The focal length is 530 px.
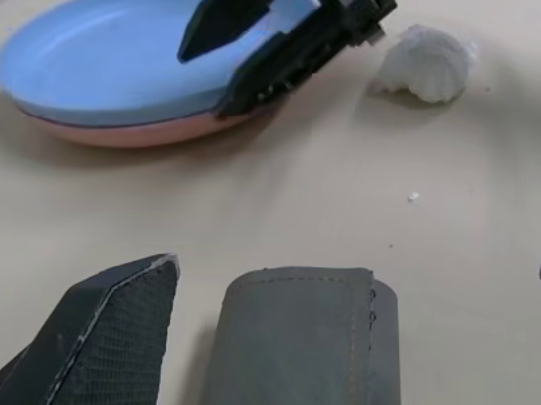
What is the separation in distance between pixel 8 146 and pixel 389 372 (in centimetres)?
27.1

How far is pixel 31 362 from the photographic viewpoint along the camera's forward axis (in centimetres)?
6.6

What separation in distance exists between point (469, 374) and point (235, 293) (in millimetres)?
88

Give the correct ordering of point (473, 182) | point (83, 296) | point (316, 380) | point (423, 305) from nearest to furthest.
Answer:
point (83, 296), point (316, 380), point (423, 305), point (473, 182)

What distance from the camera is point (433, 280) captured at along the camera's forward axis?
0.208 meters

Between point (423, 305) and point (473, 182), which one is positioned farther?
point (473, 182)

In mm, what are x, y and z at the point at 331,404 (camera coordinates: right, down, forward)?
(18, 60, 153)

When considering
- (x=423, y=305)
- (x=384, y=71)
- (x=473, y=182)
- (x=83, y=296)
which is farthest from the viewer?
(x=384, y=71)

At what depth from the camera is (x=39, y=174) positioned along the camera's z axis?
0.306 m

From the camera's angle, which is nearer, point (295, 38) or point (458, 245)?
point (458, 245)

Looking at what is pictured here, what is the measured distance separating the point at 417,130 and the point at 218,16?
0.407 ft

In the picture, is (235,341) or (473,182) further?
(473,182)

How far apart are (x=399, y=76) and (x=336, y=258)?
0.449 ft

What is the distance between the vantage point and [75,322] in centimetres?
7.2

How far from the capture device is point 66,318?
7.3 cm

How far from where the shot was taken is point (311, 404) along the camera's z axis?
154 millimetres

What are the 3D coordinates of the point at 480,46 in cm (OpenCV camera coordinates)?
(13.7, -10.3, 34.2)

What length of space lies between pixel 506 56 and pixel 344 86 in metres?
0.106

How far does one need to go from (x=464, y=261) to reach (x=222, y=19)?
7.22 inches

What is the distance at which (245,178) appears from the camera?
0.276 metres

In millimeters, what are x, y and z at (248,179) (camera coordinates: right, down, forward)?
(-11, -11, 275)

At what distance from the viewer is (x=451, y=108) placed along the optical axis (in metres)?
0.296

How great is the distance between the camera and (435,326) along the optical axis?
19.0 cm
